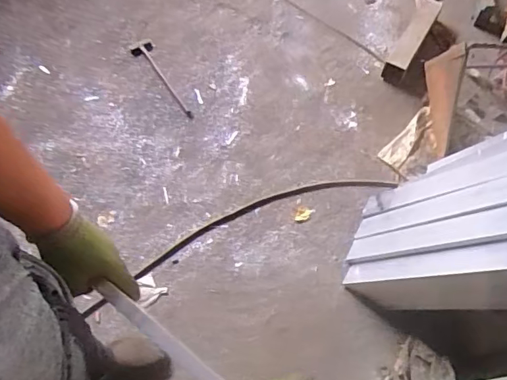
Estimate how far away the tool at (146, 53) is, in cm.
178.0
